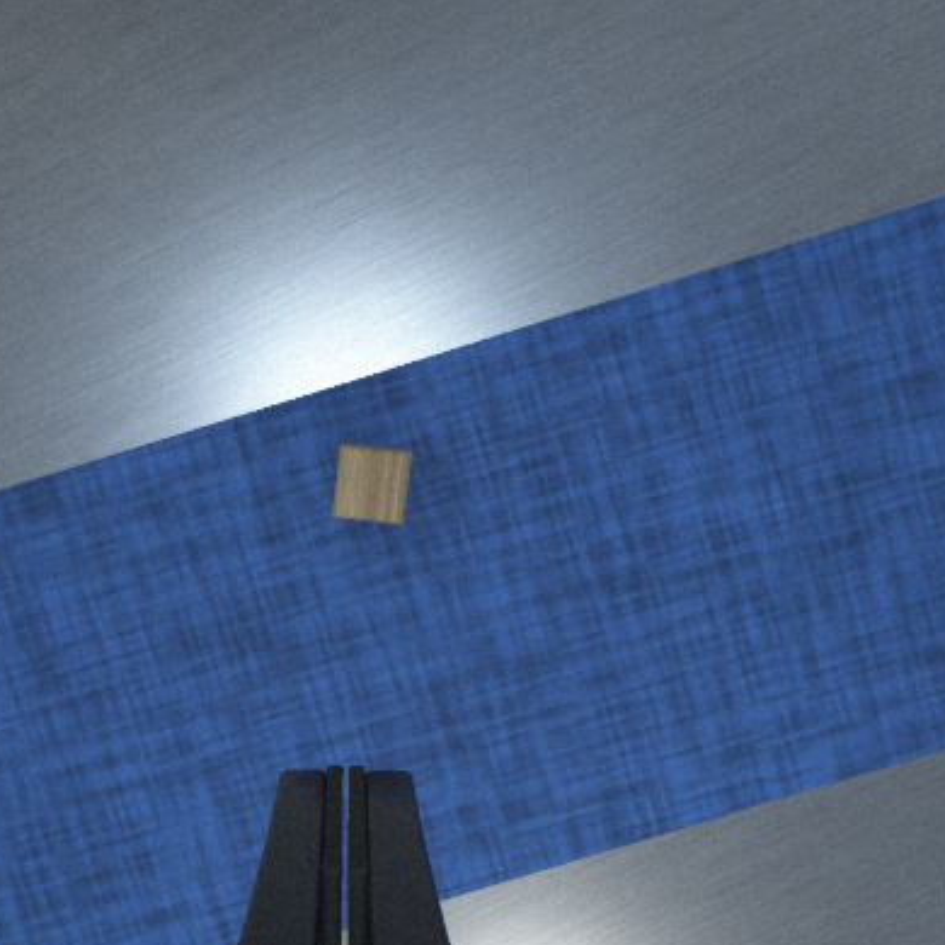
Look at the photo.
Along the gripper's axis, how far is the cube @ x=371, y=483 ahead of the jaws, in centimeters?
28.2 cm

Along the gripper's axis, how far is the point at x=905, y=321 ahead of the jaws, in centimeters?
31.3 cm

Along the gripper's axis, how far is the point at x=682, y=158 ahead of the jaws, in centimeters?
31.7 cm

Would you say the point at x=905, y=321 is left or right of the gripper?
Right

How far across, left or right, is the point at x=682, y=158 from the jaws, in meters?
0.142 m right

